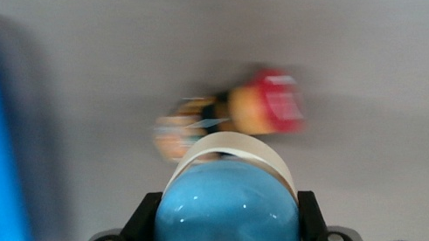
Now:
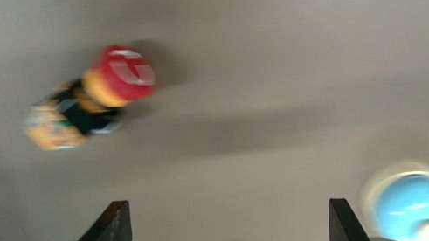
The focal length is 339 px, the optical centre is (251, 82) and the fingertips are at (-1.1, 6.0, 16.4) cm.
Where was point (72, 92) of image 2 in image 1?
[213, 111]
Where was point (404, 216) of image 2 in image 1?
out of view
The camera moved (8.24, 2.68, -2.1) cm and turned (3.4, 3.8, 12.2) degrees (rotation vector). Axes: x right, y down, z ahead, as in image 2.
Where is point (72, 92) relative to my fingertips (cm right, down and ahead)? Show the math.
In image 1: (213, 111)
Lens distortion: small
Without the rotation = (213, 111) rotated by (-3.4, -3.8, -12.2) degrees = (199, 142)
Shift in x = 199 - 72 = 127 px
Pixels from centre = 199 - 251 = -52 px
Depth = (focal length · move right - pixels from centre · move ahead) / shift = (339 · 8.24 - (-52) · (-2.1)) / 127 = (2793.36 - 109.2) / 127 = 2684.16 / 127 = 21.1 cm
Right of the camera ≈ -11.3 cm
Down from the camera ≈ 0.7 cm
Offset = (right, down, depth) - fingertips = (-11.3, 0.7, 21.1) - (-1.1, 6.0, 16.4) = (-10.2, -5.3, 4.7) cm
Would closing now pinch that exact spot? no
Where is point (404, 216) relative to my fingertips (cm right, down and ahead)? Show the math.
In image 1: out of view, so can't triangulate
Depth ≈ 23.6 cm
Right of the camera ≈ 10.7 cm
Down from the camera ≈ 9.5 cm
Offset = (right, down, depth) - fingertips = (10.7, 9.5, 23.6) - (-1.1, 6.0, 16.4) = (11.8, 3.5, 7.2) cm
Would closing now pinch that exact spot? no
